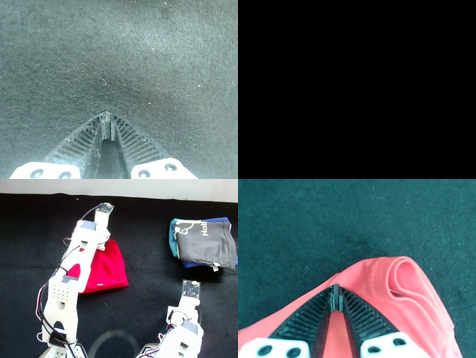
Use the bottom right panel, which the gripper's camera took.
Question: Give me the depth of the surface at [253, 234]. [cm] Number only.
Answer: 14.6

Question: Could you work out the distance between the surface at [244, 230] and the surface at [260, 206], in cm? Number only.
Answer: 2.5

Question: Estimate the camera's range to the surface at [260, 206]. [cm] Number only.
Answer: 14.2

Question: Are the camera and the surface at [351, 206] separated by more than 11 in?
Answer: no

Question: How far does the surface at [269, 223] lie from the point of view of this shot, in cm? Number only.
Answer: 14.4

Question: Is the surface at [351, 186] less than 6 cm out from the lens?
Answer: no

